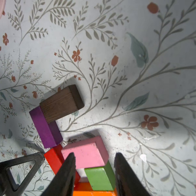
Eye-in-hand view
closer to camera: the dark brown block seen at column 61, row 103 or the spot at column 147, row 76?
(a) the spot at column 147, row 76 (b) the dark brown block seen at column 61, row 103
a
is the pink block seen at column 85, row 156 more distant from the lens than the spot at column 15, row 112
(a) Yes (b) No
b
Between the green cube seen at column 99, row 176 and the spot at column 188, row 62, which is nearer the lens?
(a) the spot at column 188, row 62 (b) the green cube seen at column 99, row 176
a
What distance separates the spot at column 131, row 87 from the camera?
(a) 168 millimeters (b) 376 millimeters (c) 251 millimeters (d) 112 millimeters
d
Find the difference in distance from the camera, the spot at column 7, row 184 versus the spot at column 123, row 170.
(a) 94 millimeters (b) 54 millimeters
a
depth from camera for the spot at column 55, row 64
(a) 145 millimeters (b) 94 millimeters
a
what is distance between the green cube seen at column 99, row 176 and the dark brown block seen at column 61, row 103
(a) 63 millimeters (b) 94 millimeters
b
